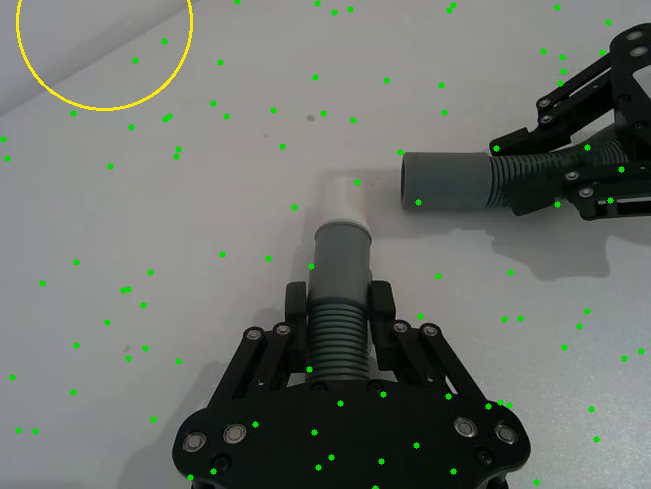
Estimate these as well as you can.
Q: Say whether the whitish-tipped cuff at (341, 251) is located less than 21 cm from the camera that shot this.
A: Yes.
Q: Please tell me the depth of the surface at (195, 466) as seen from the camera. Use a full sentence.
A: The depth at the surface at (195, 466) is 7.8 cm.
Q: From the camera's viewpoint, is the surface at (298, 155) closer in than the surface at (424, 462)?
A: No.
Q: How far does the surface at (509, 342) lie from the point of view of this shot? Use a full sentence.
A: The distance between the lens and the surface at (509, 342) is 14.2 cm.
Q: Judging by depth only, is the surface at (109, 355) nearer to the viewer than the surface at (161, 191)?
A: Yes.
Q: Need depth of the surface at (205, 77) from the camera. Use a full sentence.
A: The distance from the camera to the surface at (205, 77) is 20.6 cm.
